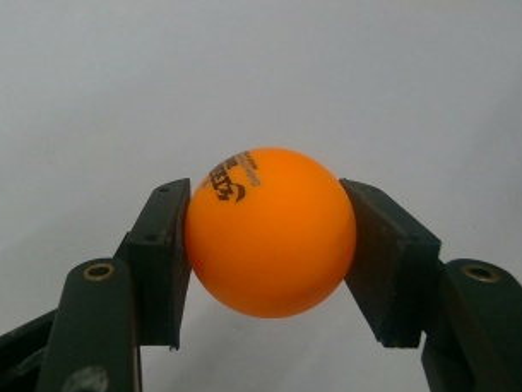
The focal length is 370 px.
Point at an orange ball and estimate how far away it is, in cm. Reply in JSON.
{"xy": [269, 216], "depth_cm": 8.0}
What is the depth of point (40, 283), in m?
0.152
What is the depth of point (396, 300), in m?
0.077
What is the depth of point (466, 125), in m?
0.229
